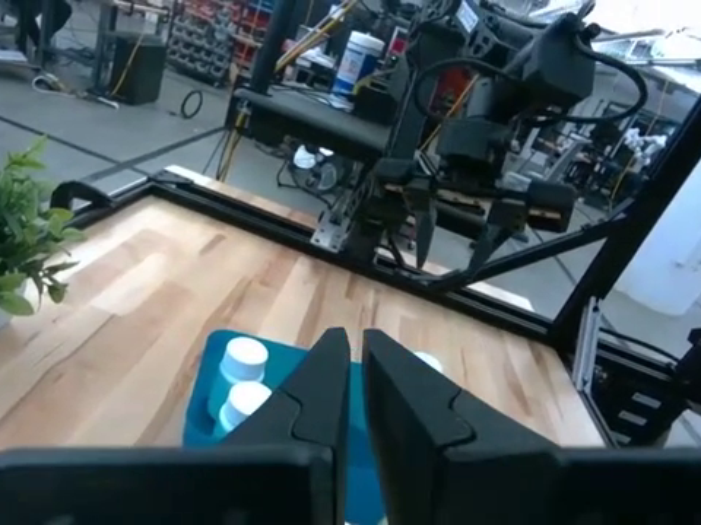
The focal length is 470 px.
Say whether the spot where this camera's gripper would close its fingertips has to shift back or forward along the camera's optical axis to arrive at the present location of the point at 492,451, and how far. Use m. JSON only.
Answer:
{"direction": "back", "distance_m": 0.053}

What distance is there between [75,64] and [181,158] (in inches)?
64.97

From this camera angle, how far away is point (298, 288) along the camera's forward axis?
668 mm

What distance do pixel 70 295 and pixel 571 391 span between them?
0.67 metres

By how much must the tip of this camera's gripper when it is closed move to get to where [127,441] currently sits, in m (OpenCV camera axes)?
(-0.179, 0.122, 0.250)

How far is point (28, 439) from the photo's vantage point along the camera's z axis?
0.33 m

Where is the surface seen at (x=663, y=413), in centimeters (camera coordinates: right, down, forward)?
(54.3, 26.4, 85.8)

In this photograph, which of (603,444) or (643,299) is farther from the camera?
(643,299)

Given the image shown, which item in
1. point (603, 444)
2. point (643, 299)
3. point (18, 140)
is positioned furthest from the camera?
point (643, 299)

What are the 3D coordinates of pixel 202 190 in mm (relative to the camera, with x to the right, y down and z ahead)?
(-263, -128, 818)

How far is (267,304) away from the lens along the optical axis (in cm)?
60.6

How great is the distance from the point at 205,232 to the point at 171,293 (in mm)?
184

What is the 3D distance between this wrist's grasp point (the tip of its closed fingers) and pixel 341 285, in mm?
613

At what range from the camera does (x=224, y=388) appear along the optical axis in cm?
37.9

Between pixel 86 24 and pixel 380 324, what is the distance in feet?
15.27

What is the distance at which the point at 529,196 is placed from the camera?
435 mm

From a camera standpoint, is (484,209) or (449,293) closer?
(484,209)

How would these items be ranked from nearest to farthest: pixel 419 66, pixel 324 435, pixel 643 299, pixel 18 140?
pixel 324 435 → pixel 419 66 → pixel 18 140 → pixel 643 299

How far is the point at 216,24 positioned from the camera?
4290 millimetres

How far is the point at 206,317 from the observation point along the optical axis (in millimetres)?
534

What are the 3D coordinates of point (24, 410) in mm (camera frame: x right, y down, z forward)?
(-256, 116, 348)

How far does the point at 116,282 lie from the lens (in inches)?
20.83

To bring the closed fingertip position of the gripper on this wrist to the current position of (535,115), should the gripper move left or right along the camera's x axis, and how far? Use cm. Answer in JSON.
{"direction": "right", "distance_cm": 17.0}

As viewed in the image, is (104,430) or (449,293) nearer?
(104,430)

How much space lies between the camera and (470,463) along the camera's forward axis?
51 millimetres

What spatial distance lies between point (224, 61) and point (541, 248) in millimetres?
4372

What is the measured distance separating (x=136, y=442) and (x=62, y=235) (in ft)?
0.65
